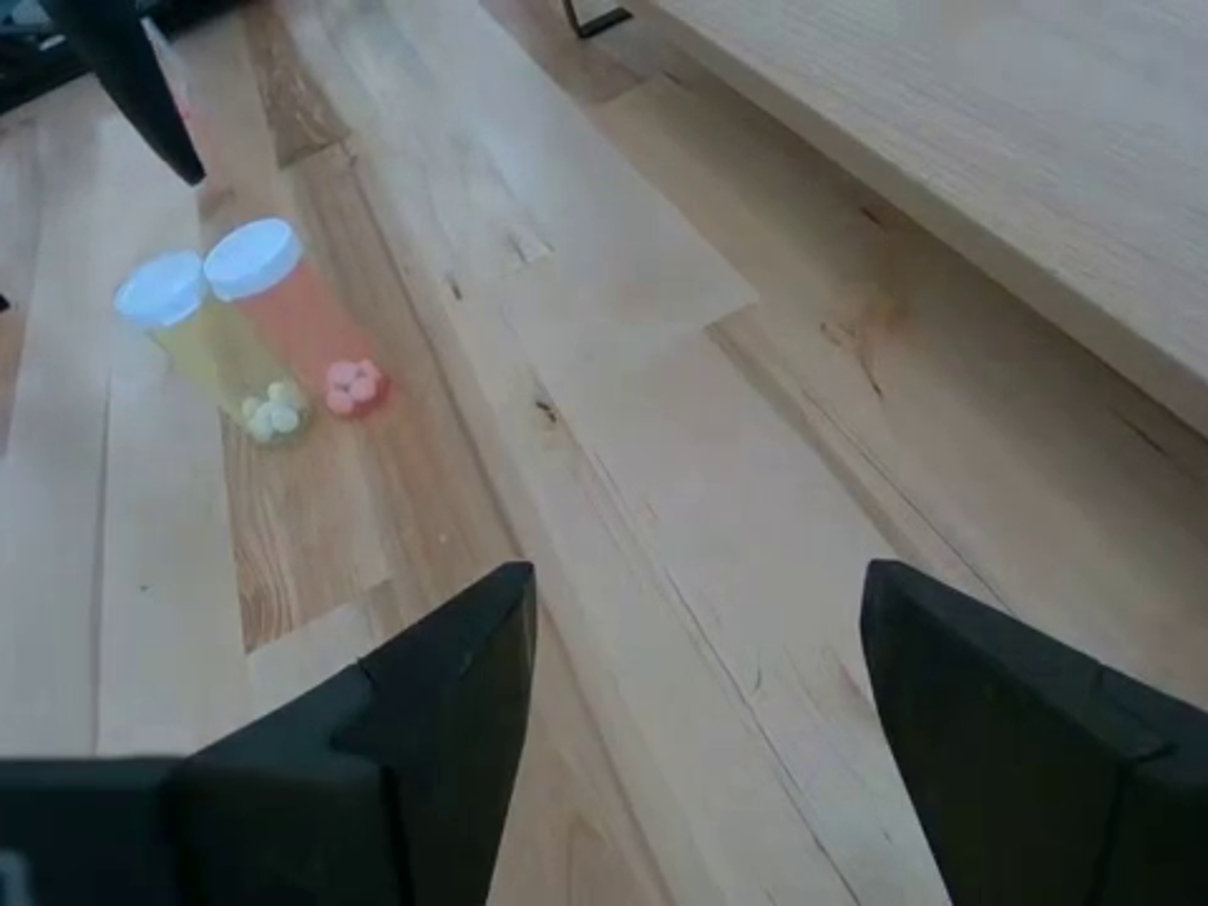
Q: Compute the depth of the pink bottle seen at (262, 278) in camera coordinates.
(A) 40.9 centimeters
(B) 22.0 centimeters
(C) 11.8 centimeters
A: B
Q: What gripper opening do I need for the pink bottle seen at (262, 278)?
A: 2.2 centimeters
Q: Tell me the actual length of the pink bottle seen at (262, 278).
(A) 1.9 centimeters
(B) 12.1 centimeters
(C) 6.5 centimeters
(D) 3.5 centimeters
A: C
